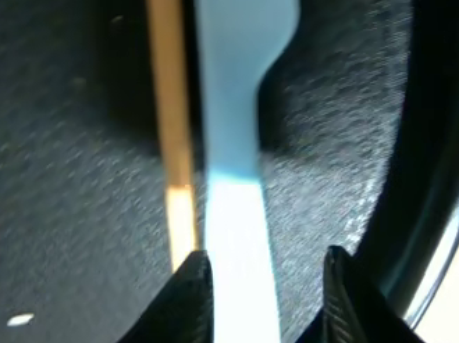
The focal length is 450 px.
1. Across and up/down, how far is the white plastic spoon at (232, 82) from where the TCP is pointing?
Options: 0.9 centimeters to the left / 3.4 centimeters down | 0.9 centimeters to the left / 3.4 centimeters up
0.9 centimeters to the left / 3.4 centimeters up
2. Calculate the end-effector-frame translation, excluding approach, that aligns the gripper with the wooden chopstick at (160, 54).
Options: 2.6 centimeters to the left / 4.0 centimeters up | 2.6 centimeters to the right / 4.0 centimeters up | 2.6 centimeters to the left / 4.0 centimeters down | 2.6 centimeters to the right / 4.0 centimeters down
2.6 centimeters to the left / 4.0 centimeters up
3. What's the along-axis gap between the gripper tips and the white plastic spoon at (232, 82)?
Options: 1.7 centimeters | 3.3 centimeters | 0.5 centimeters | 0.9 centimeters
3.3 centimeters
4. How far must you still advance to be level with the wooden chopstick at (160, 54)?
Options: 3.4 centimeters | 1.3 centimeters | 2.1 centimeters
3.4 centimeters
